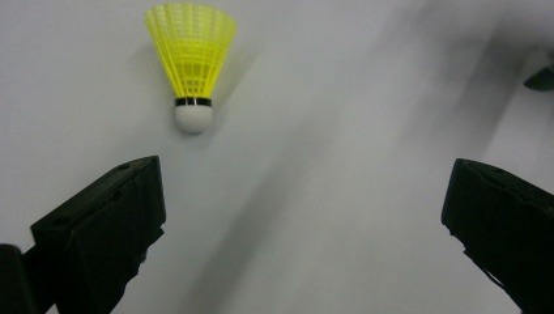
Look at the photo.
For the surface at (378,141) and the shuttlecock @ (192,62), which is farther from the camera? It would be the surface at (378,141).
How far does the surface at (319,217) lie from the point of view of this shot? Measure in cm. Approximately 21.5 centimeters.
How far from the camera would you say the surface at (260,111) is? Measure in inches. The depth is 9.0 inches.
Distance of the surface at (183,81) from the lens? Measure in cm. Close to 19.5 centimeters.
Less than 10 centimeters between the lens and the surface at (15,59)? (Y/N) N
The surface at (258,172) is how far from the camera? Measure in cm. The depth is 21.8 centimeters.
